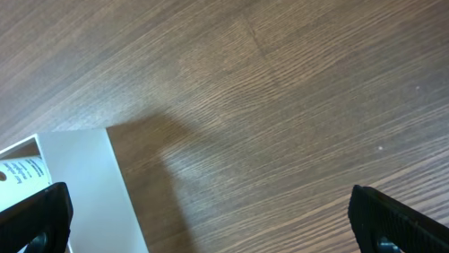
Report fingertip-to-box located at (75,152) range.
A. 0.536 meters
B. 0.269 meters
B. 0.269 meters
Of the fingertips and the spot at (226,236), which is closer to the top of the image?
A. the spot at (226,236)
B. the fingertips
B. the fingertips
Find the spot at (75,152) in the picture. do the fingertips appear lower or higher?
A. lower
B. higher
A. lower
